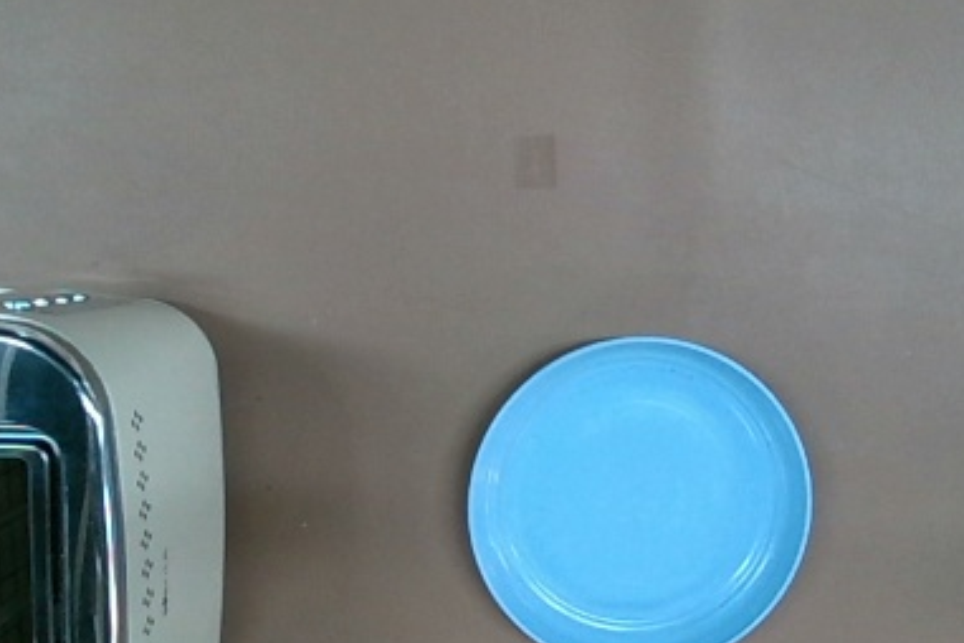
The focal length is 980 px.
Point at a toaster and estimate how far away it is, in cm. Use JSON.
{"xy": [36, 426], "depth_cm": 38.4}
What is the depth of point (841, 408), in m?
0.586
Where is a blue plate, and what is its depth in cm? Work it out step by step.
Position in the image: (643, 502)
Edges: (469, 505), (810, 505)
Apparent size = 810 - 469 = 341 px
Actual size ~ 19.8 cm
Depth = focal length * actual size / apparent size = 980 * 19.8 / 341 = 56.9 cm
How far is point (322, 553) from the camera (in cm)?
58.3
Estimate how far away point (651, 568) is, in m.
0.584
